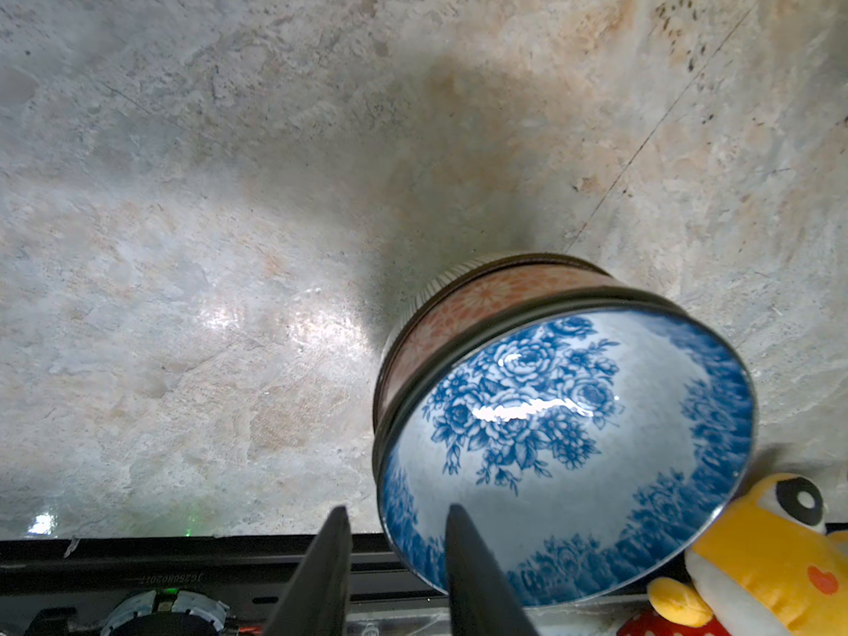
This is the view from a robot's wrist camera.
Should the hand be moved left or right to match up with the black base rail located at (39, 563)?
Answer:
It's left for the black base rail located at (39, 563).
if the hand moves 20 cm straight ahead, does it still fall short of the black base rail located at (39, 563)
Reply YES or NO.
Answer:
NO
